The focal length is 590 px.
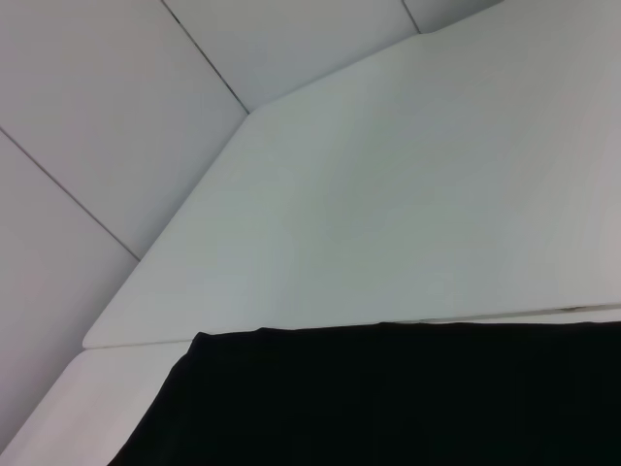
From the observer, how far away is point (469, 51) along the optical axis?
78.4cm

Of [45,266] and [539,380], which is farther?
[45,266]

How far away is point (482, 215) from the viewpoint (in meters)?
0.520

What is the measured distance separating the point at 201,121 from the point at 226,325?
0.546 m

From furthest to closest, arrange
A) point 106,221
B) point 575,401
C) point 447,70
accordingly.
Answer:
1. point 106,221
2. point 447,70
3. point 575,401

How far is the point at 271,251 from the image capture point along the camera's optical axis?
0.706m

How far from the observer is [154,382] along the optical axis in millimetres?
649

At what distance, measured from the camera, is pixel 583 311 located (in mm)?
388

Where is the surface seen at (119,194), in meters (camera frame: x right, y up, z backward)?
(-0.316, 0.065, -0.952)

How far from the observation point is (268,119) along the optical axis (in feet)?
3.533

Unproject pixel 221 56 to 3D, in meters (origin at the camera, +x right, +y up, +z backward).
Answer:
(-0.174, 0.330, -1.092)

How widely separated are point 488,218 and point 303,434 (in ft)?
0.783

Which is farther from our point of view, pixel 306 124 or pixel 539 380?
pixel 306 124

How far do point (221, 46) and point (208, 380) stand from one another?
0.696 metres

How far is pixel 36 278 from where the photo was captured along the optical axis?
33.50 inches

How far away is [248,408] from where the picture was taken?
0.516 metres

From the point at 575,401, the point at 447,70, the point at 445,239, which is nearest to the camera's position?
the point at 575,401

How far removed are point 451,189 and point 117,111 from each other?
614 millimetres

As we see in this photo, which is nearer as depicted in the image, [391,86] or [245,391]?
[245,391]

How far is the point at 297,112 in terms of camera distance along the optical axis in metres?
1.014

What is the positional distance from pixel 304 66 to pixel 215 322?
0.566 metres

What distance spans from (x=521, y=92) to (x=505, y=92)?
0.024m

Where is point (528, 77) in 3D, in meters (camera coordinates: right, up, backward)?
(0.231, 0.172, -0.646)
